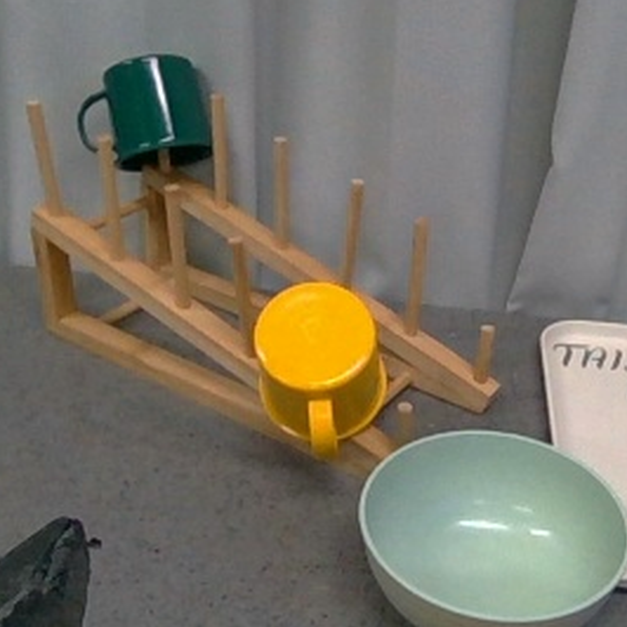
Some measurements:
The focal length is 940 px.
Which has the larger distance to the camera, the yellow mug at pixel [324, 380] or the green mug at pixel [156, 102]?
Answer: the green mug
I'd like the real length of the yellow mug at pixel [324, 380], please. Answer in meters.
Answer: approx. 0.095 meters
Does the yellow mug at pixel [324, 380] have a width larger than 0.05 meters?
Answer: yes
